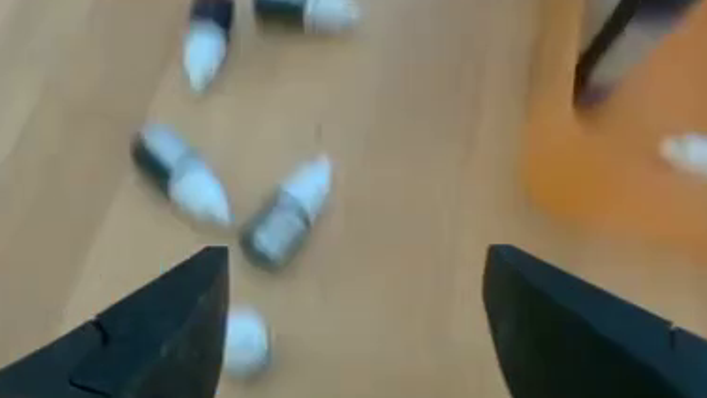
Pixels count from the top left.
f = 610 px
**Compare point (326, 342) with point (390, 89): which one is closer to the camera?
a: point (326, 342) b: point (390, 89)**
a

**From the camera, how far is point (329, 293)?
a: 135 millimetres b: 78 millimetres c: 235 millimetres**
c

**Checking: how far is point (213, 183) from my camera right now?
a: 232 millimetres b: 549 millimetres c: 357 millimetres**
a

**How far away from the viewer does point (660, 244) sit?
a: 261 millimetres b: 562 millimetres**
a

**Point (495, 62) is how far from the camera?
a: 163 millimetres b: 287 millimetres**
b

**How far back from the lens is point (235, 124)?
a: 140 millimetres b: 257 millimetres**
b

